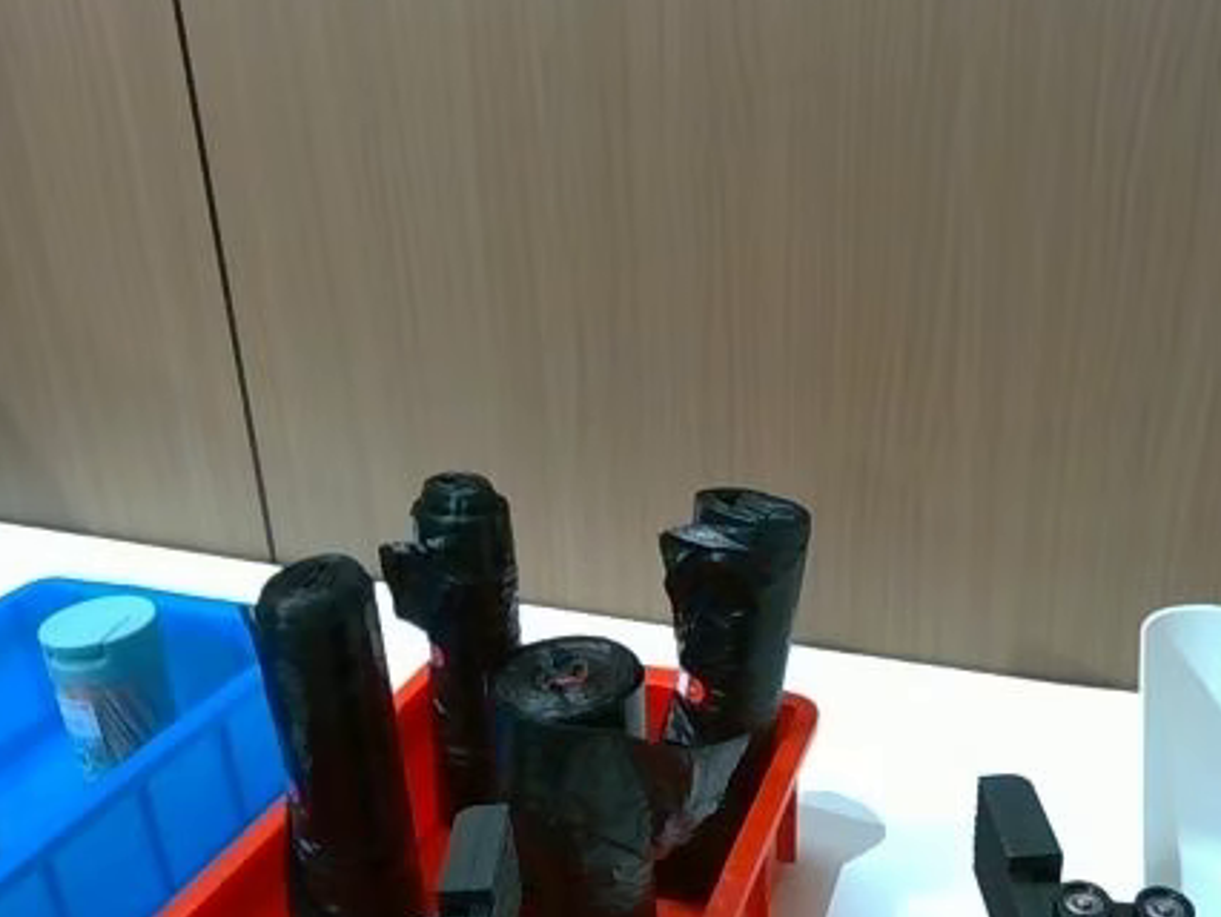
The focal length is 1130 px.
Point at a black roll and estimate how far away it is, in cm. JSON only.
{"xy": [353, 869], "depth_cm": 38.9}
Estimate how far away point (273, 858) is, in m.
0.400
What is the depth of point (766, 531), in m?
0.420
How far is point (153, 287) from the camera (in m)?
0.715
